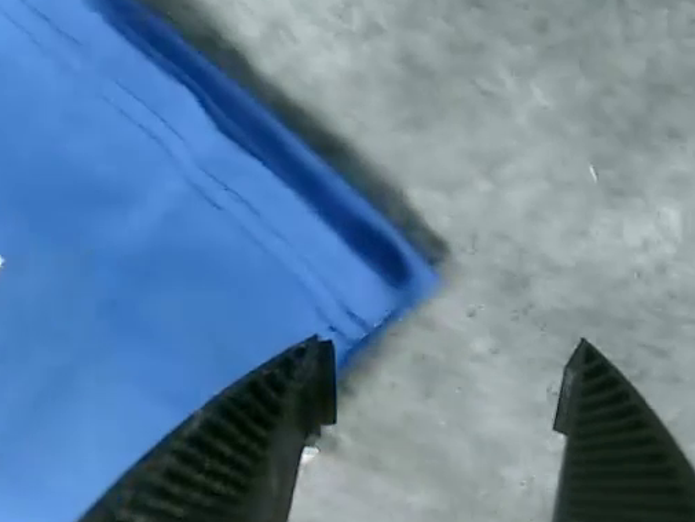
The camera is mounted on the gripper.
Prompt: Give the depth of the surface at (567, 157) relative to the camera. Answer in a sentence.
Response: The estimated depth of the surface at (567, 157) from the camera is 14.6 centimeters.

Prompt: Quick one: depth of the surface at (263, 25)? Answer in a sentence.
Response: In camera coordinates, the surface at (263, 25) has a depth of 15.6 centimeters.

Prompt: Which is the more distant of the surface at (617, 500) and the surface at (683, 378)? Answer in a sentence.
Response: Of the surface at (617, 500) and the surface at (683, 378), the one farther from the camera is the surface at (683, 378).

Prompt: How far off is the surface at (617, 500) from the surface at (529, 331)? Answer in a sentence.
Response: The actual distance between the surface at (529, 331) and the surface at (617, 500) is close to 8.0 centimeters.

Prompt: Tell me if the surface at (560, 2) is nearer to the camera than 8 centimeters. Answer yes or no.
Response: No.

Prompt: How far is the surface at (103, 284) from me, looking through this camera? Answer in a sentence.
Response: The camera is separated from the surface at (103, 284) by 18.7 centimeters.

